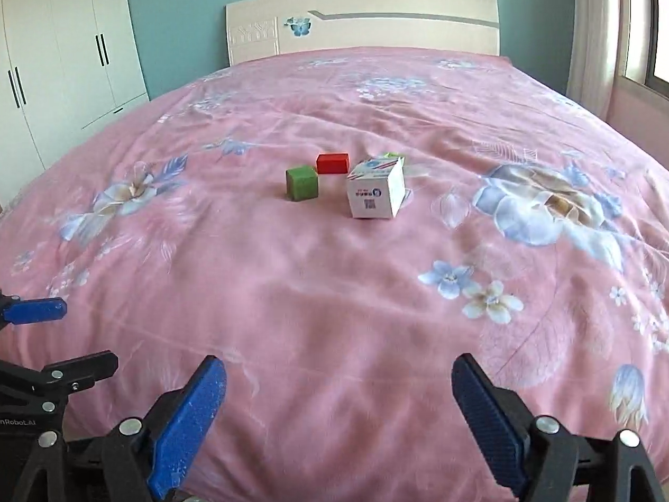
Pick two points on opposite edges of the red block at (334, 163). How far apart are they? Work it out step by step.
True size ≈ 4.3 cm
Opposite edges: (316, 164), (349, 163)
Apparent size = √((349 - 316)² + (164 - 163)²) = 33 px
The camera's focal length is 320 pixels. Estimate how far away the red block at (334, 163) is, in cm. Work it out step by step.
Distance = focal length × true size / apparent size = 320 × 4.3 / 33 = 41.7 cm
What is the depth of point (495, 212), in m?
0.302
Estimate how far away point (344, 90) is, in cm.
74.3
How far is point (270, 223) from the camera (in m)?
0.322
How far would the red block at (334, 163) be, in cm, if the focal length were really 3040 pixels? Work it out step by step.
Distance = focal length × true size / apparent size = 3040 × 4.3 / 33 = 396.1 cm
